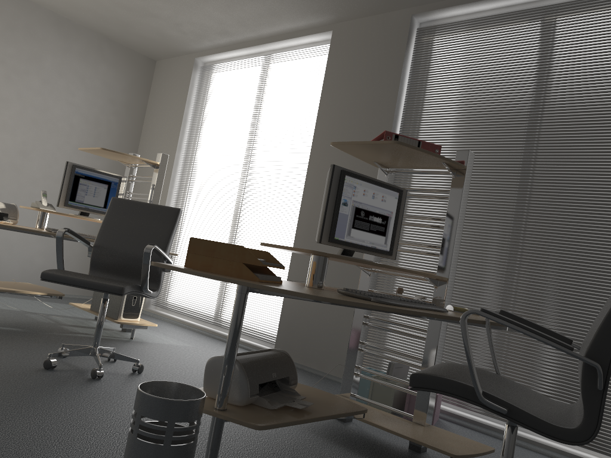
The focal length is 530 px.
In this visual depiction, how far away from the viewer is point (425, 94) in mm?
4072

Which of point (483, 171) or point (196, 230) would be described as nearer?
point (483, 171)

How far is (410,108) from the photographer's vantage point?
4135 millimetres

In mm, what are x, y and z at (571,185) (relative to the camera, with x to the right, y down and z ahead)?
(1651, -268, 3278)

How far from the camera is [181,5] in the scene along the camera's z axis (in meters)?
4.90

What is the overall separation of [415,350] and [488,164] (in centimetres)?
140

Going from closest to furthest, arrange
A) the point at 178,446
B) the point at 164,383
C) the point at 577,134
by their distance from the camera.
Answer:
1. the point at 178,446
2. the point at 164,383
3. the point at 577,134

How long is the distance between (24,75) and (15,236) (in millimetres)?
1663

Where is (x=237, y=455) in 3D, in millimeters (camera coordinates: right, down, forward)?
(-279, 936, 2180)

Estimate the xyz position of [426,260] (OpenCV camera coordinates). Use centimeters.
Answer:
(87, 23, 382)

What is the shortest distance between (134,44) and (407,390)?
202 inches

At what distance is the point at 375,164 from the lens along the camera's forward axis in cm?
303

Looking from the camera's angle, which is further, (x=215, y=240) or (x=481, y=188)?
(x=215, y=240)

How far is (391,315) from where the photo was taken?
3923mm

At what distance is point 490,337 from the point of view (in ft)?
6.87

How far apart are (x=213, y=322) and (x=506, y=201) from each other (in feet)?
9.79

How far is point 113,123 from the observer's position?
244 inches

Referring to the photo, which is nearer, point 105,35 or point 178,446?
point 178,446

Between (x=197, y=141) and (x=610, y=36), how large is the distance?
13.2ft

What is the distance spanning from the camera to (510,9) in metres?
3.82

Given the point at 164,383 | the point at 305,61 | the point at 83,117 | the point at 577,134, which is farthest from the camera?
the point at 83,117

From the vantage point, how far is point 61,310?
497 cm

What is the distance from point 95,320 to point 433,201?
3.15 m
